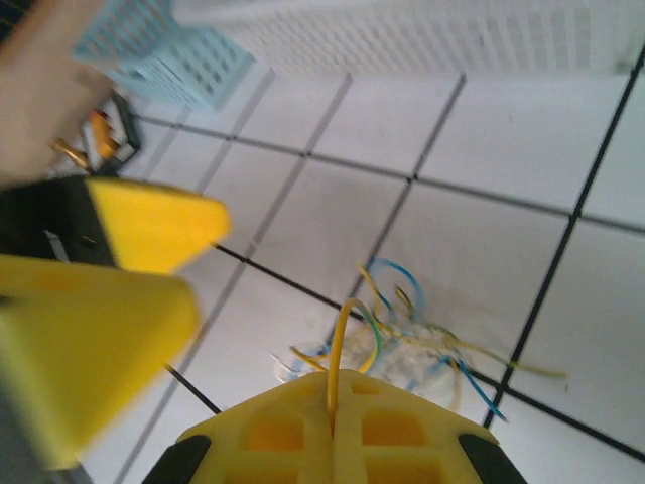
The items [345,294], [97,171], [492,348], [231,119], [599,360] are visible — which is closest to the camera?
[599,360]

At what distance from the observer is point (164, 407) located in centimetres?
29.2

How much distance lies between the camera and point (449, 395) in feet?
0.677

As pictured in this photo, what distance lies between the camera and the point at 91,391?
0.076 metres

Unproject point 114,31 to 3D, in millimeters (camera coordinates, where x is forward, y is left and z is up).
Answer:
(490, 259, 267)

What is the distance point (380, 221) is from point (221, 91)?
250 millimetres

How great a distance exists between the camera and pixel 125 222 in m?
0.180

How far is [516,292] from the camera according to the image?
0.212m

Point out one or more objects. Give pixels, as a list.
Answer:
- cables [408, 338]

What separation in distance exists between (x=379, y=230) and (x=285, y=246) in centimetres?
7.4

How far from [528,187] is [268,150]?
0.215 m

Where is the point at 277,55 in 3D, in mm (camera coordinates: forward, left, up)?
(336, 38, 161)

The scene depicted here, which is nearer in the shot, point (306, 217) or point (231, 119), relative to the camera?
point (306, 217)

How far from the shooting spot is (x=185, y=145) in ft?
1.385

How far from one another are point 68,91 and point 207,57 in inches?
13.63

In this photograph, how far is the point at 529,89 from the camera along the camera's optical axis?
257mm

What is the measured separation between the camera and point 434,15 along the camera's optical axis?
0.218 metres

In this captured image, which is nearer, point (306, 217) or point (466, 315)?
point (466, 315)
